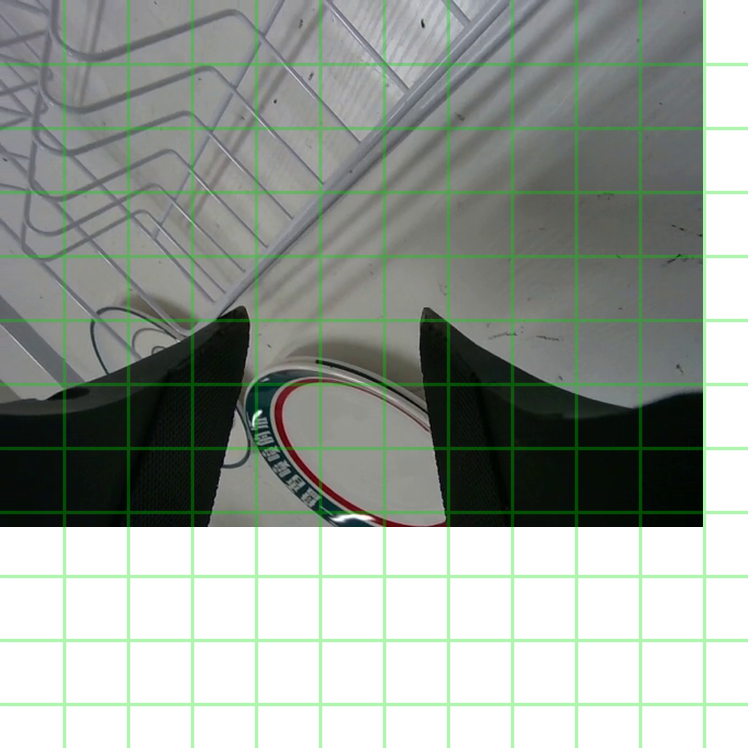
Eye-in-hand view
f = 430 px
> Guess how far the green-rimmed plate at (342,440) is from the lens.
Approximately 0.331 m
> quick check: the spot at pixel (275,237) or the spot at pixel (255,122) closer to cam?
The spot at pixel (255,122)
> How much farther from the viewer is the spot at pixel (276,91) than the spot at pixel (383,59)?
Approximately 0.033 m
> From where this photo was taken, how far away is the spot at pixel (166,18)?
Approximately 0.224 m
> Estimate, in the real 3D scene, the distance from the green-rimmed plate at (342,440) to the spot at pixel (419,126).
Approximately 0.243 m
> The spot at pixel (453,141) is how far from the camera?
Approximately 0.186 m
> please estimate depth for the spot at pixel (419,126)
Approximately 0.190 m
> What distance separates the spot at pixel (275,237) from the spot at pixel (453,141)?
Approximately 0.129 m
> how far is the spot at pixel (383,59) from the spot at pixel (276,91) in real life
Approximately 0.061 m
